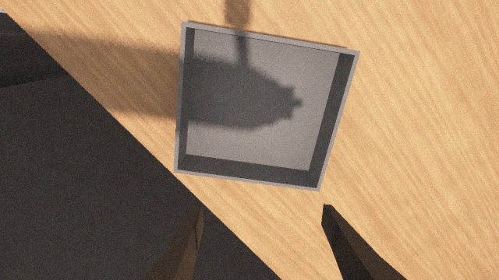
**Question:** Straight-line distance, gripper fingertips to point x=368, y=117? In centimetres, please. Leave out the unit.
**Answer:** 35.2

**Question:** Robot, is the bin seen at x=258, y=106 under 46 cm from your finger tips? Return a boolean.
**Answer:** true

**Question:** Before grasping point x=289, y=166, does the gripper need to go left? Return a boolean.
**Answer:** false

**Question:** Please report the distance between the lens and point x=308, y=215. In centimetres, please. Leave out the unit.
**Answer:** 50.9

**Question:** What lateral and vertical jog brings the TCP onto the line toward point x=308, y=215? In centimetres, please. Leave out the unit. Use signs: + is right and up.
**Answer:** +11.4, -21.8

